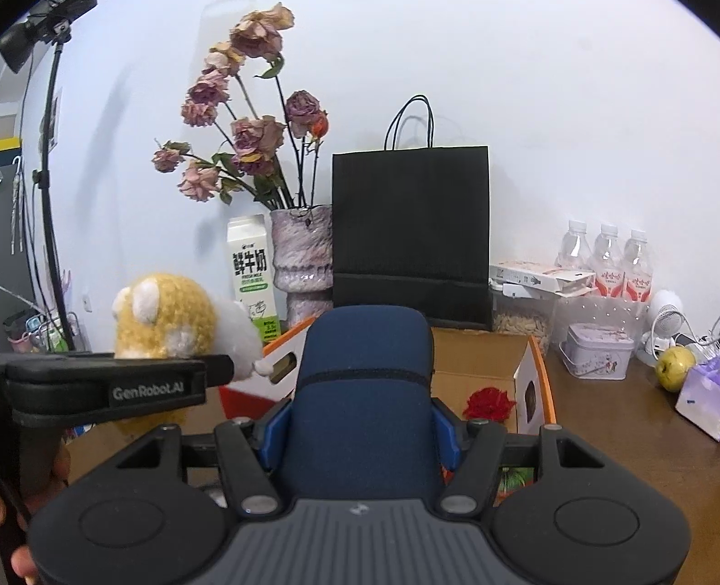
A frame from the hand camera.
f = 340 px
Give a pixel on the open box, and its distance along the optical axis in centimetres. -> (478, 361), 45.2 cm
